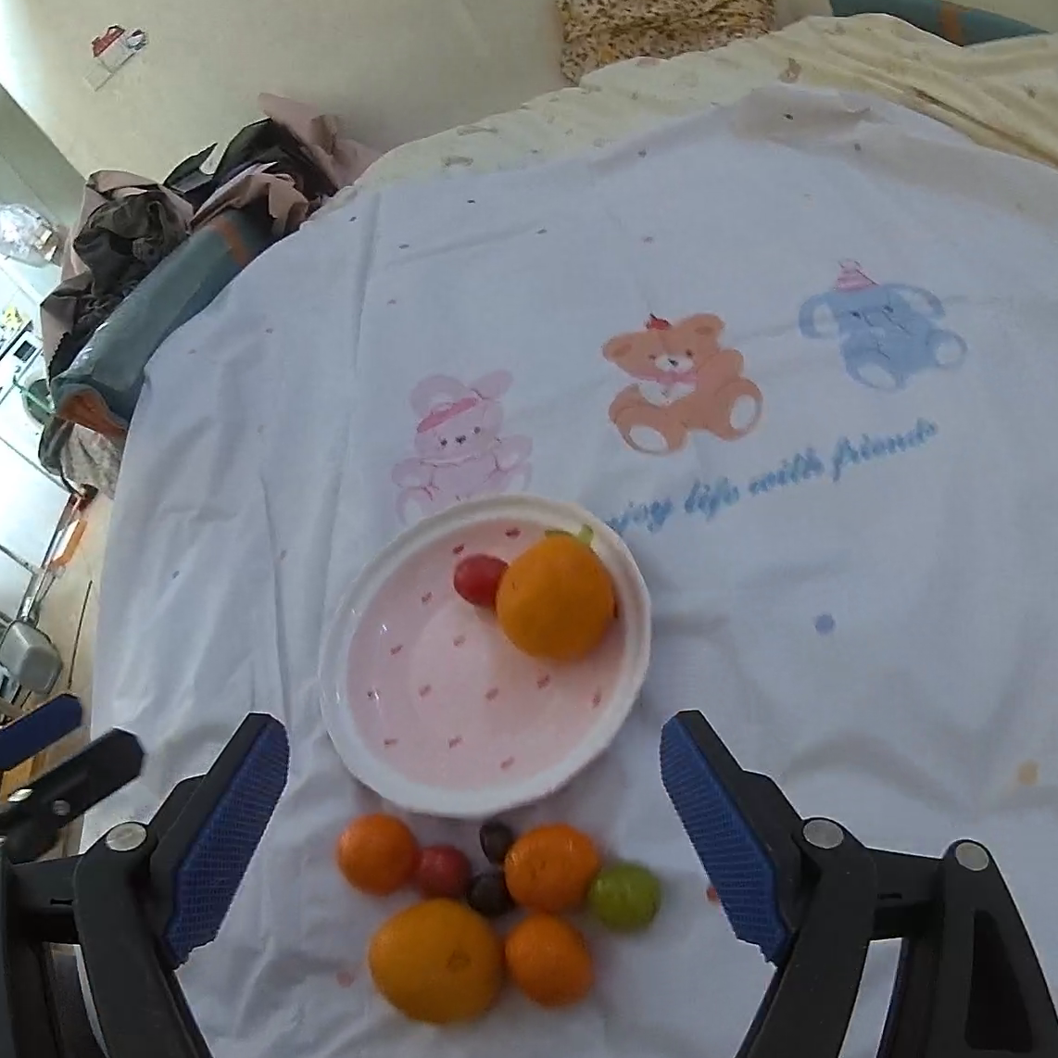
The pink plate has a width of 196 millimetres.
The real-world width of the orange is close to 61 millimetres.
